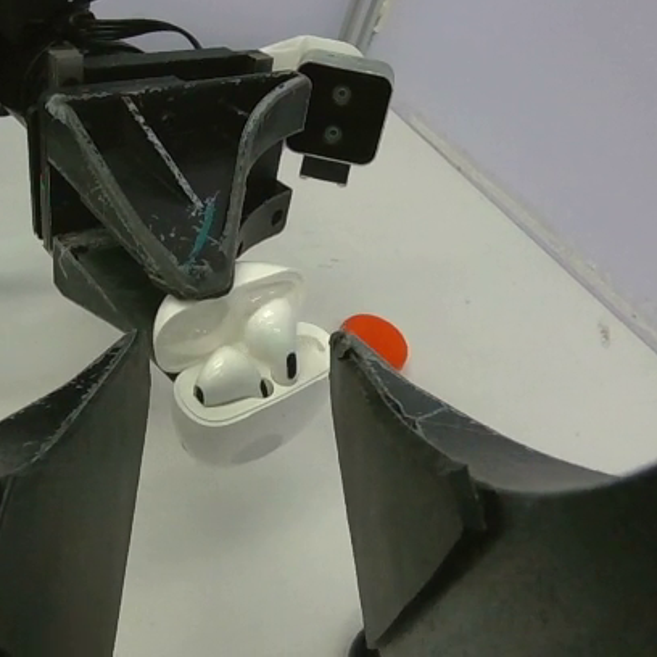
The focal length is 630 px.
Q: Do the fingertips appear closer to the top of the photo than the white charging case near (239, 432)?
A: yes
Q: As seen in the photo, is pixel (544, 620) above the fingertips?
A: no
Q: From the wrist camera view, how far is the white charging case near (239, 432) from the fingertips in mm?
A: 24 millimeters
